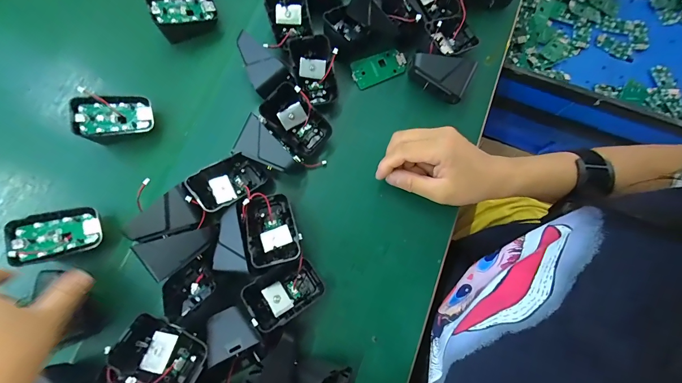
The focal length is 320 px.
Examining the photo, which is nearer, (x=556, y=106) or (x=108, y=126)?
(x=108, y=126)

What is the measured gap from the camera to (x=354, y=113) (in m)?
0.37

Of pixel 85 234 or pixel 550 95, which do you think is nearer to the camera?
pixel 85 234

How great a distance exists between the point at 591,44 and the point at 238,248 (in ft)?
2.37

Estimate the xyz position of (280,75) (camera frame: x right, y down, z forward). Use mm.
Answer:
(-61, -117, 326)

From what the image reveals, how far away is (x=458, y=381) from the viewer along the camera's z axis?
212 millimetres

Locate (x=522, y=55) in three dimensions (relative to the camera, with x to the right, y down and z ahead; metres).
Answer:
(0.330, -0.247, 0.586)

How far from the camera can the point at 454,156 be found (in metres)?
0.29

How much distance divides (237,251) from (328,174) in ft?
0.42

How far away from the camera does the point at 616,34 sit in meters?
0.61

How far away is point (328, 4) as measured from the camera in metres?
0.37

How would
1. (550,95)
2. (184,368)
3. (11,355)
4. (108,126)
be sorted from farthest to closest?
(550,95) > (108,126) > (184,368) > (11,355)

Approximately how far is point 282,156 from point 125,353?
0.20 meters

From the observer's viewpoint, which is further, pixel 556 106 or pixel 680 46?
pixel 680 46

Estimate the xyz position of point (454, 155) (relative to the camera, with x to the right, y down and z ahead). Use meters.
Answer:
(0.102, -0.032, 0.291)

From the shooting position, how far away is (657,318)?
0.503ft

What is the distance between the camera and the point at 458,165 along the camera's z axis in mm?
294

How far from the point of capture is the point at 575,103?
1.694ft

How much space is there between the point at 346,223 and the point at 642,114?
493 mm

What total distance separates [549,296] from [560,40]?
0.60 metres

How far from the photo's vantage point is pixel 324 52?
342 millimetres

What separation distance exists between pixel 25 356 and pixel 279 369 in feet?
0.55

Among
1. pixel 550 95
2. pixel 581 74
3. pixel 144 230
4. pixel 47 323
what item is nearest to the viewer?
pixel 47 323
